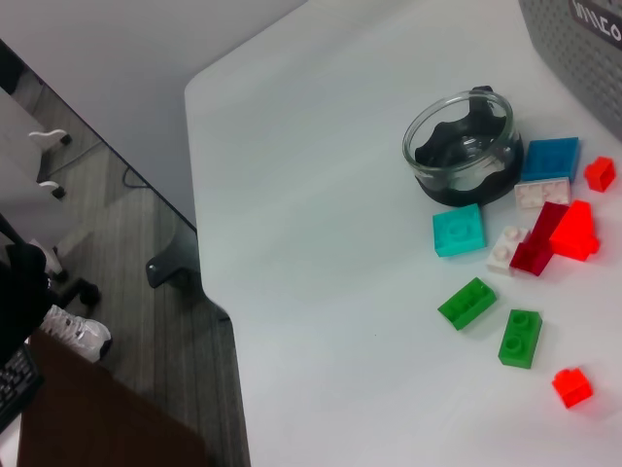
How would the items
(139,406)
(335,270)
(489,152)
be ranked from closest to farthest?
1. (489,152)
2. (335,270)
3. (139,406)

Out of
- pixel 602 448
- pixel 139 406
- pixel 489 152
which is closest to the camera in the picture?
pixel 602 448

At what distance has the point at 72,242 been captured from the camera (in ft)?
6.986

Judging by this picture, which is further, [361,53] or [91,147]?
[91,147]

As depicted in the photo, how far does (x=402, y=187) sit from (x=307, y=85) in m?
0.208

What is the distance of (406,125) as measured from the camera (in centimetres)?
49.7

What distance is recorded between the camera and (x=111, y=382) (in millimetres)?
1116

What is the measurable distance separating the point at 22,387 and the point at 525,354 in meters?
0.758

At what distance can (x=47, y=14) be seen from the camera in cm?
65.0

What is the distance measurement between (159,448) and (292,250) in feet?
2.641

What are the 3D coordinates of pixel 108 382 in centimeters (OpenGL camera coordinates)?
(-38.7, -27.1, -110.3)

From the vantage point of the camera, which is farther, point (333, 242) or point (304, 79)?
point (304, 79)

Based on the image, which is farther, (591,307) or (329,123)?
(329,123)

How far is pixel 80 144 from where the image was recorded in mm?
2605

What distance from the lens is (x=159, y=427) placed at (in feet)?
3.860

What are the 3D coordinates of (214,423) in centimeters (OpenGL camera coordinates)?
(-23.1, -42.2, -133.9)

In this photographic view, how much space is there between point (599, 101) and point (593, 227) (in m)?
0.080

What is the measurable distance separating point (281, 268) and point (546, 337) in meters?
0.211

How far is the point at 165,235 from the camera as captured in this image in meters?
1.849

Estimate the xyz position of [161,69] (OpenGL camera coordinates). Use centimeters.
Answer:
(-19.0, 20.5, -72.7)

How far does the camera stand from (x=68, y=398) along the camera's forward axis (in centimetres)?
95.5

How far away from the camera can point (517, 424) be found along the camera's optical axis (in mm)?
313

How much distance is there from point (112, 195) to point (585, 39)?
81.13 inches
